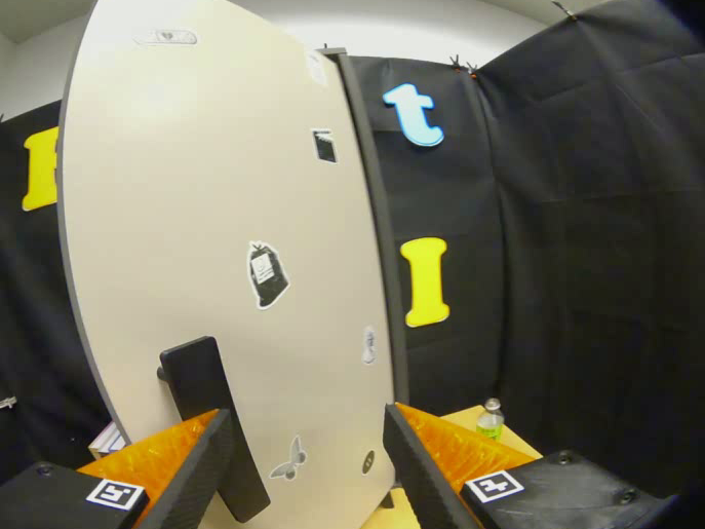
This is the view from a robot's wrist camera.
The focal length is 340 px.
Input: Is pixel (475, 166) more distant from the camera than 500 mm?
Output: Yep.
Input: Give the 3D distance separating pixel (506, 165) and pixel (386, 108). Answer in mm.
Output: About 452 mm, straight-line.
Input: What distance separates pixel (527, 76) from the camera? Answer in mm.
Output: Approximately 792 mm.
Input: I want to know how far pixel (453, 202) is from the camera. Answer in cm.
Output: It's roughly 101.6 cm from the lens.
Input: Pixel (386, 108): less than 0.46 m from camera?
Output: Nope.
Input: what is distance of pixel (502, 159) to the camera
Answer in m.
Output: Depth: 1.022 m.
